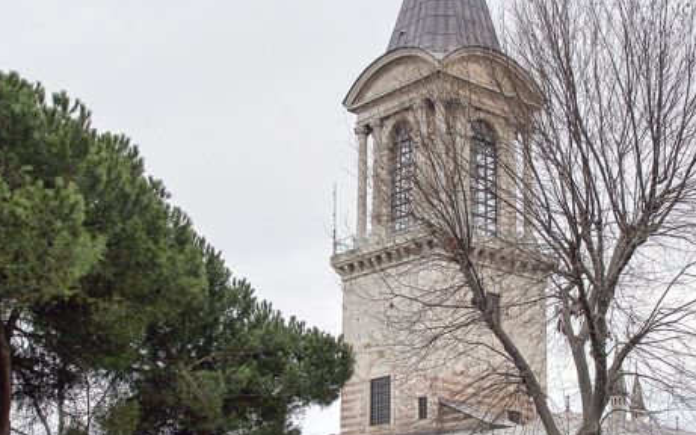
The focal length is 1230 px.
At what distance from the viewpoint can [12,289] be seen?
15231mm

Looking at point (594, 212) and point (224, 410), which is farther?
point (224, 410)

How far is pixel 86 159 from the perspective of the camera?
16.8m

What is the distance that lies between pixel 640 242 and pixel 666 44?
285 centimetres

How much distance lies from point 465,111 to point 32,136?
6.20 m

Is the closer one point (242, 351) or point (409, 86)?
point (242, 351)

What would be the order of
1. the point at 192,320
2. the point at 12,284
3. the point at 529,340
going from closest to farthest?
1. the point at 12,284
2. the point at 192,320
3. the point at 529,340

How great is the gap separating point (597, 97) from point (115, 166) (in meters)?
6.87

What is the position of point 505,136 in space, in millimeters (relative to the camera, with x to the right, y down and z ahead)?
(2389, -1226, 18694)

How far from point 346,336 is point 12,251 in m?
22.3

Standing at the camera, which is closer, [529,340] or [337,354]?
[337,354]

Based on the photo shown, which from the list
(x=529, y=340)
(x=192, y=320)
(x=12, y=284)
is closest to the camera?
(x=12, y=284)

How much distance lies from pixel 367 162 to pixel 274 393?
1565 centimetres

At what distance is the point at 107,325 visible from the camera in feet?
55.2

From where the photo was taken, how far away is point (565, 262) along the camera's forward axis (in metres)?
17.7

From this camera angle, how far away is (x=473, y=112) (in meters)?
20.4

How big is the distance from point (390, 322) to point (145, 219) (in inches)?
156

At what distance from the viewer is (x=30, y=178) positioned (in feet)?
53.1

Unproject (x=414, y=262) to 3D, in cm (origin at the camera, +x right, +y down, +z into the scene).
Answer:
(174, 116, 3200)

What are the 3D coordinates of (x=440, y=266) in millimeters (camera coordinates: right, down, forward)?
(1477, 786, 19630)

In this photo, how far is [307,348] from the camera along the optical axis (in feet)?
75.4

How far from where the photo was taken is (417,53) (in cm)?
3482

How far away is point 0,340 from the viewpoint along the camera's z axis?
16521 millimetres
